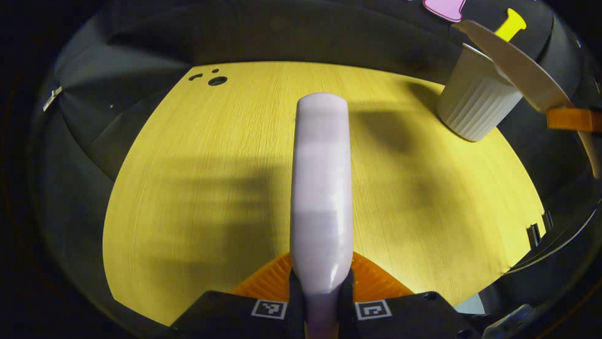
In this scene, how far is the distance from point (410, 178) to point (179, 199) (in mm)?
365

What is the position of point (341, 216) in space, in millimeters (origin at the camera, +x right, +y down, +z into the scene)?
(23, 31, 110)

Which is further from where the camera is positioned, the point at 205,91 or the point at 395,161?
the point at 205,91

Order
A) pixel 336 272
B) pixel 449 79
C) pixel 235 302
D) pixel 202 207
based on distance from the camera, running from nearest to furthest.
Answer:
pixel 235 302
pixel 336 272
pixel 202 207
pixel 449 79

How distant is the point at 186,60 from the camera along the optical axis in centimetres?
44.8

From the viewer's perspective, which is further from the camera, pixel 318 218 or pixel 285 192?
pixel 285 192

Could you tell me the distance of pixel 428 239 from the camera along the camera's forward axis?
227mm

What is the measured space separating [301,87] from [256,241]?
14.76 inches

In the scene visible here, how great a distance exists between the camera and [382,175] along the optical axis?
0.291 m

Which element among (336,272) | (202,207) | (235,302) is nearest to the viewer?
(235,302)

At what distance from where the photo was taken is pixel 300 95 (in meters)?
0.400

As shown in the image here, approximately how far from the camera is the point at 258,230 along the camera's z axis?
23.4cm

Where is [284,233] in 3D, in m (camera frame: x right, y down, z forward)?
(-0.022, 0.089, 0.233)

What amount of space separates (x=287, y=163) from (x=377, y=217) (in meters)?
0.158

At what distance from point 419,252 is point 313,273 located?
20.6 cm

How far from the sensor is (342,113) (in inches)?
5.25

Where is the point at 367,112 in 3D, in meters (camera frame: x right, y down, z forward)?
(0.140, -0.138, 0.384)

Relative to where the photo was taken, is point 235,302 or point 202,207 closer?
point 235,302

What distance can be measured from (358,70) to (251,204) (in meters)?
0.514

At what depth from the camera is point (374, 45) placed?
1.393 feet

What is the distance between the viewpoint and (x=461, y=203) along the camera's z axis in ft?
0.862

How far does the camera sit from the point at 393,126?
0.363 m

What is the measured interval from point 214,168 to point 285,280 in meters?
0.232
